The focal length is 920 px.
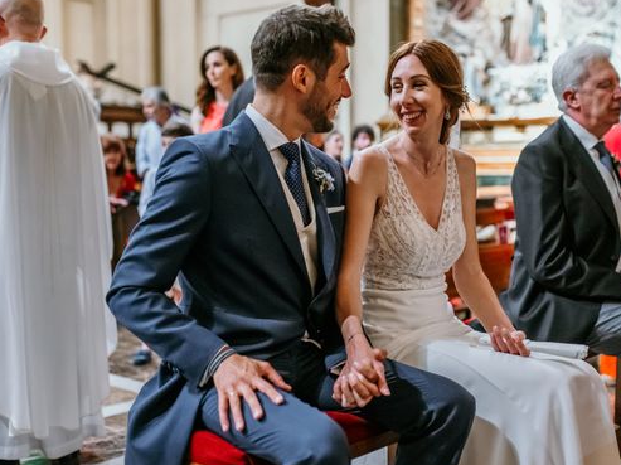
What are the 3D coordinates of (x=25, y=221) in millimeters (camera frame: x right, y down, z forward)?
(-1112, -44, 3640)

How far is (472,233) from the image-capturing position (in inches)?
121

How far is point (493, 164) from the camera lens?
366 inches

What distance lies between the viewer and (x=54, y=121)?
374cm

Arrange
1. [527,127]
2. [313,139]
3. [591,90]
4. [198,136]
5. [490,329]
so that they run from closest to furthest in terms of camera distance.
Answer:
[198,136], [490,329], [591,90], [313,139], [527,127]

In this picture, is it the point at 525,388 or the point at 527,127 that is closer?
the point at 525,388

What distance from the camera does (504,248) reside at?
21.0ft

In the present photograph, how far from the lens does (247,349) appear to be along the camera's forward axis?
2.32 m

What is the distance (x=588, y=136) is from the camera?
11.5 feet

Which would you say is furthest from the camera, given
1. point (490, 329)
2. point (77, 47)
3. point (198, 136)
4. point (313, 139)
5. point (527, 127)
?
point (77, 47)

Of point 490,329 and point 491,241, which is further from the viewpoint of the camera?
point 491,241

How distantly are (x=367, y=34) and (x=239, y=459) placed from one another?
8.16 metres

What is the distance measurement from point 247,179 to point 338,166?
0.51 metres

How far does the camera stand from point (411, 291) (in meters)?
2.91

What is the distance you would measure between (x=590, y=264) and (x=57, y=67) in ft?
7.31

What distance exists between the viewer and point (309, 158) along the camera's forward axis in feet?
8.49

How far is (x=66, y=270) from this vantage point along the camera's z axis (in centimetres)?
374

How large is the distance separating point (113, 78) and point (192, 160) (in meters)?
9.90

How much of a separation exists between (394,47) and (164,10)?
3.97 metres

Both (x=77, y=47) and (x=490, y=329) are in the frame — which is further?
(x=77, y=47)

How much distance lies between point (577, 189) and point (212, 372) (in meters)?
1.82

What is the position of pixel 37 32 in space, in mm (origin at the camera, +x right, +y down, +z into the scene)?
(-1093, -801, 3745)

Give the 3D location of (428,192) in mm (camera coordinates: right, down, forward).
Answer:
(382, -130, 2973)
